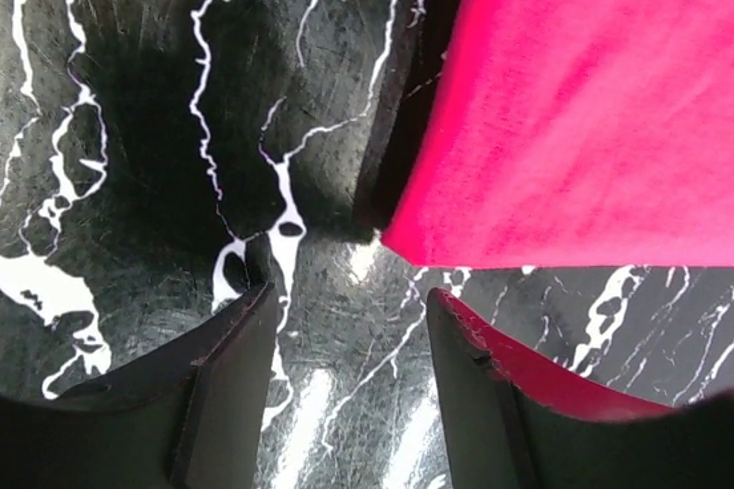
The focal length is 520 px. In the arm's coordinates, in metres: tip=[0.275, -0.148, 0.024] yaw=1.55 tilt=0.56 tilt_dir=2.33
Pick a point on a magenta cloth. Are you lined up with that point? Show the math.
Magenta cloth: pixel (605, 125)
Going straight down, the gripper lands at: (332, 278)
Error right in the picture: about 0.080 m
Error up in the picture: about 0.045 m
Picture right, in the arm's axes = (cos(yaw), sin(yaw)) = (cos(1.55), sin(1.55)) = (0.021, 1.000)
Picture up, in the arm's axes = (-sin(yaw), cos(yaw)) = (-1.000, 0.021)
Move = error right * picture right + error up * picture up = 0.080 * (0.021, 1.000) + 0.045 * (-1.000, 0.021) = (-0.043, 0.081) m
Goal = tip + move = (0.275, -0.148) + (-0.043, 0.081) = (0.232, -0.067) m
Distance to move = sqrt((-0.043)^2 + 0.081^2) = 0.092 m
Lined up (within 0.02 m)? 0.092 >= 0.02, so no
